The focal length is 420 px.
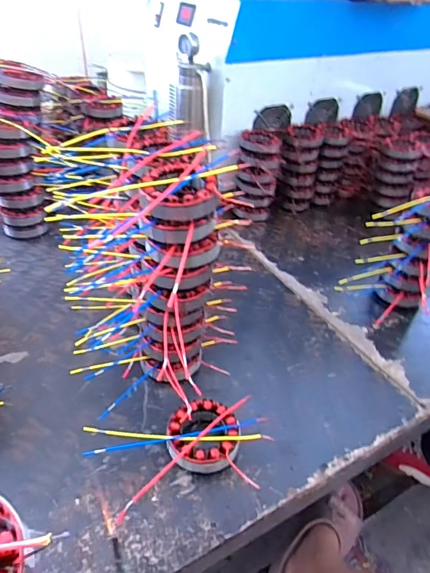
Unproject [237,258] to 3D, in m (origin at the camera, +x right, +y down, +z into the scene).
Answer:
(0.046, -0.056, 0.846)

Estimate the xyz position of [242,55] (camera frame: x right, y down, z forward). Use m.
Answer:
(0.053, -0.452, 0.824)

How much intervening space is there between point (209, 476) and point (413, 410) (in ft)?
0.961

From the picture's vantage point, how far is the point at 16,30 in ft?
5.169

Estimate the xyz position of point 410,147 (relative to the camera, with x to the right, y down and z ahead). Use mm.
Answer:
(437, -312, 941)

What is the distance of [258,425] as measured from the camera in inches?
21.48

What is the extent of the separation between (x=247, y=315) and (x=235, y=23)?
0.544 meters

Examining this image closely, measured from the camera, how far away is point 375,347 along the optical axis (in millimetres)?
667

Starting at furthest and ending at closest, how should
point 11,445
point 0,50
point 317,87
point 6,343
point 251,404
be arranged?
point 0,50, point 317,87, point 6,343, point 251,404, point 11,445

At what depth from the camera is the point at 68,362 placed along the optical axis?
610mm

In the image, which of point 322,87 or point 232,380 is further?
point 322,87

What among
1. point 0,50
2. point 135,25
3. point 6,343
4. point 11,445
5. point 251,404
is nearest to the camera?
point 11,445

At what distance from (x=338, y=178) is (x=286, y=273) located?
374mm

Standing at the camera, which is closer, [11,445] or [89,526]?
[89,526]

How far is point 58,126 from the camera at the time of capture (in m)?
1.003

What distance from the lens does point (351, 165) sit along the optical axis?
1.055 metres

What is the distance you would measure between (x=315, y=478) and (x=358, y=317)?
0.319 m

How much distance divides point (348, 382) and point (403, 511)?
2.016 feet

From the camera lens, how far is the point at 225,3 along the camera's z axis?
79.5cm

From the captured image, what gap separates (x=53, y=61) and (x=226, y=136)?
1088mm

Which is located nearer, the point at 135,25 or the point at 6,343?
the point at 6,343

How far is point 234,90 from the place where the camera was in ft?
2.796

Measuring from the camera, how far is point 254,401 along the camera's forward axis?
1.881 feet
